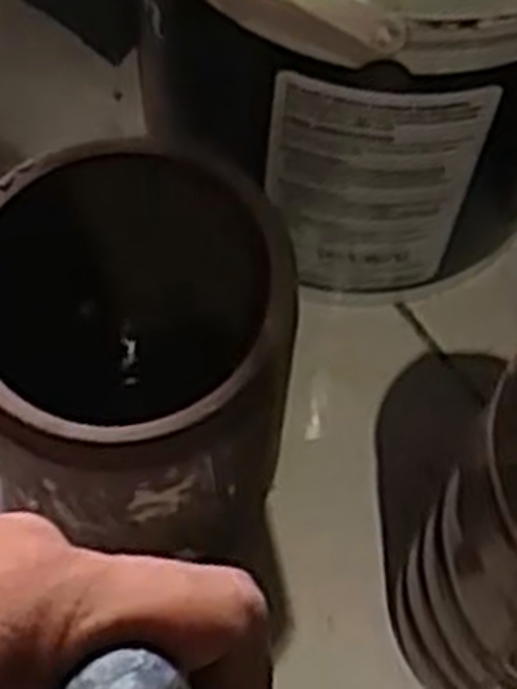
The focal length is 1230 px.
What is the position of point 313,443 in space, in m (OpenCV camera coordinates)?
(0.021, 0.037, 0.475)

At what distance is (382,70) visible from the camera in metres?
0.363

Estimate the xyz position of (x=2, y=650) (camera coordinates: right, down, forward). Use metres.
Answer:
(-0.045, 0.054, 0.223)

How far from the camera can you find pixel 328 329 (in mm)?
493

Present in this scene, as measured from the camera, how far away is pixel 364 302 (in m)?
0.503

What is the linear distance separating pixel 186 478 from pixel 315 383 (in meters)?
0.135

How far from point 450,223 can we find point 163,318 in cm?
12.1

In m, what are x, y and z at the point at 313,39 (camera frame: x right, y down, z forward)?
(0.016, -0.088, 0.352)

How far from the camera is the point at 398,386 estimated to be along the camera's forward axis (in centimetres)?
48.8

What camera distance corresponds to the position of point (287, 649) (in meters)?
0.445

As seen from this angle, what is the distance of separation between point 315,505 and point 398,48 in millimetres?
191

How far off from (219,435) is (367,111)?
4.57 inches

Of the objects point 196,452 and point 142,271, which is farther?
point 142,271

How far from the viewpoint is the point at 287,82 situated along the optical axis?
0.380 m

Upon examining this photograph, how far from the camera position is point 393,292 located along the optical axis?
0.501 metres

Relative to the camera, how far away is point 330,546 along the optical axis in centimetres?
46.2

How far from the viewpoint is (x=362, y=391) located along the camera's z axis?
1.587 feet

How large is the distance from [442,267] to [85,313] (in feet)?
0.472
